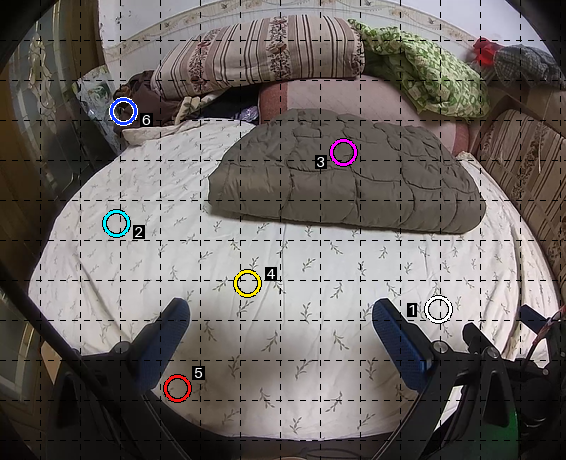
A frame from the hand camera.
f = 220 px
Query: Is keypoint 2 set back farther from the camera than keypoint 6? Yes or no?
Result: no
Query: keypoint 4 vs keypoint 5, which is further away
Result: keypoint 4
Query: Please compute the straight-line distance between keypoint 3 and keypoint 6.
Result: 86.1 cm
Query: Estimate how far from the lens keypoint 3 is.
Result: 31.9 cm
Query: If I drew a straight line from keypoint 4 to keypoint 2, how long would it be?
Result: 33.3 cm
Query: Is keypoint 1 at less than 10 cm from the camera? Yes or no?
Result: no
